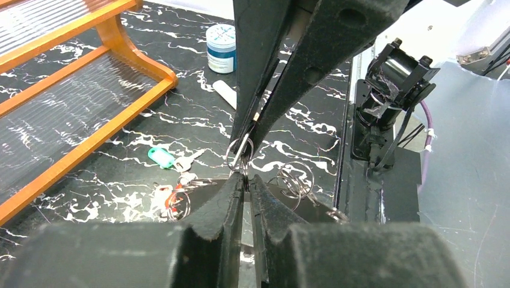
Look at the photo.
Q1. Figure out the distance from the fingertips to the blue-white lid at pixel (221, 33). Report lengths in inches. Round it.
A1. Roughly 16 in.

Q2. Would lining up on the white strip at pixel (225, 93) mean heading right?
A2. No

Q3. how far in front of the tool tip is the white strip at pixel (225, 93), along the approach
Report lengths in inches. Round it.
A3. 12 in.

